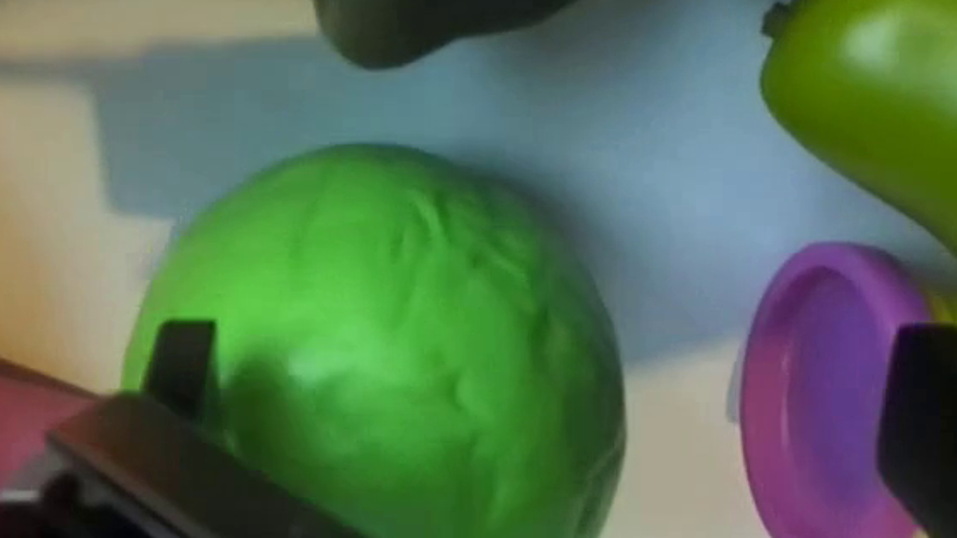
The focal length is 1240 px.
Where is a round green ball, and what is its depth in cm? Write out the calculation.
Pixel: (394, 292)
Edges: (197, 217), (617, 473)
Span in the image = sqrt((617 - 197)^2 + (473 - 217)^2) = 492 px
Real span: about 6.8 cm
Depth = focal length * real span / span in the image = 1240 * 6.8 / 492 = 17.1 cm
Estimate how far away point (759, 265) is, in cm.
21.5
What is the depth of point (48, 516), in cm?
11.0
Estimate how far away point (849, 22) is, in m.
0.17
